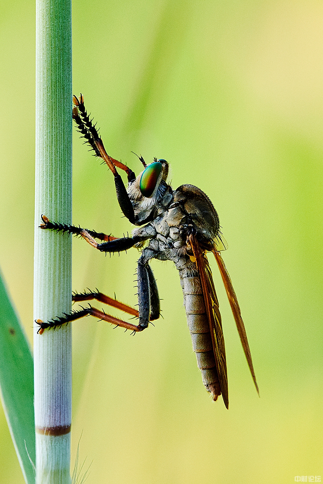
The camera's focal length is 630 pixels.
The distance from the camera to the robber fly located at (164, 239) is 0.056m.
